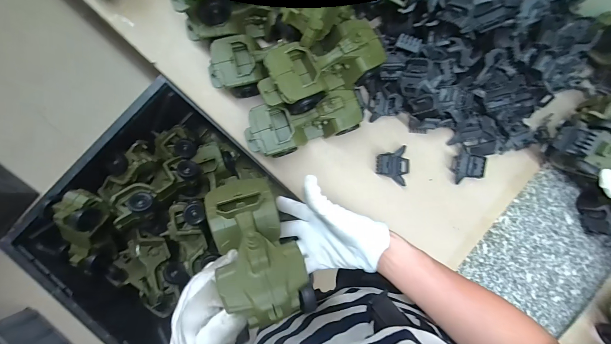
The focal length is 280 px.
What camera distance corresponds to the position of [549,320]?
492mm

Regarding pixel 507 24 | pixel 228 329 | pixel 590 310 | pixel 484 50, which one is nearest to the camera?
pixel 228 329

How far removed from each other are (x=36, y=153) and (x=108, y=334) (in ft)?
4.831

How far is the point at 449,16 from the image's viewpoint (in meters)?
0.420

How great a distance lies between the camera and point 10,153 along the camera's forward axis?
1.371 meters

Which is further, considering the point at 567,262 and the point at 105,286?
the point at 105,286

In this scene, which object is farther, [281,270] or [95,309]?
[95,309]

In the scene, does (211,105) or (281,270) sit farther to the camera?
(211,105)

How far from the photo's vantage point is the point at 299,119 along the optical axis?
0.433 meters

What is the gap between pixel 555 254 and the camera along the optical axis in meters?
0.501

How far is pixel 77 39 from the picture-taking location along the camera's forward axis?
1553mm

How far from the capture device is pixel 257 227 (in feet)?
1.058

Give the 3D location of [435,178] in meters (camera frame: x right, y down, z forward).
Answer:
(0.234, 0.012, 0.504)

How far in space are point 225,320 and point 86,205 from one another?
437mm

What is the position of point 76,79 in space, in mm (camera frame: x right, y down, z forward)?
(-1290, -523, 1582)

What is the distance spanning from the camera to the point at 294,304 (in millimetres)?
245

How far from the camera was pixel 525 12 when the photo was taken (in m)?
0.383

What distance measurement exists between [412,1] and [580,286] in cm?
56.8

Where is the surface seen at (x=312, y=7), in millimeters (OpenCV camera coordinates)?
(9, -206, 352)

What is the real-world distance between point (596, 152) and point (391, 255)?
362 millimetres

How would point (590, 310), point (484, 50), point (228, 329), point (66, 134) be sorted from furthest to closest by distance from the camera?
1. point (66, 134)
2. point (590, 310)
3. point (484, 50)
4. point (228, 329)

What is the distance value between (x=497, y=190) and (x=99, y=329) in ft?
2.440

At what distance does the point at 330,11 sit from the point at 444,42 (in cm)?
19.5
